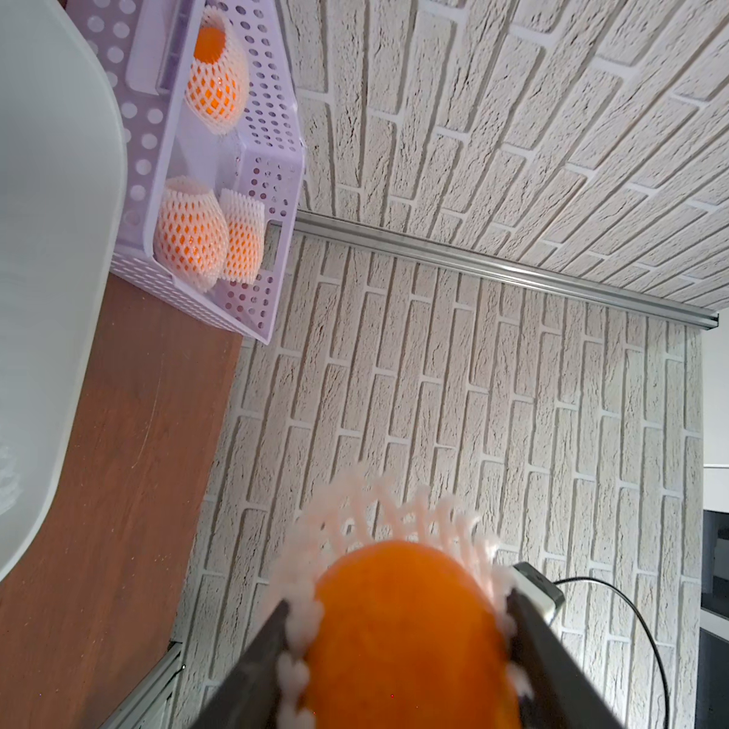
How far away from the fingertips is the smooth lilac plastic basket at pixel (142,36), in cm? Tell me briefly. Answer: Measured from the fingertips, the smooth lilac plastic basket at pixel (142,36) is 32.2cm away.
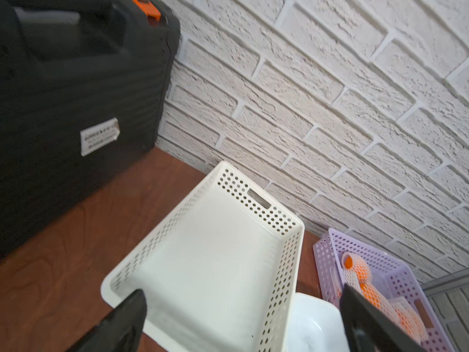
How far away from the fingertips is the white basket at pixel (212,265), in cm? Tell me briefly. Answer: Measured from the fingertips, the white basket at pixel (212,265) is 32.9cm away.
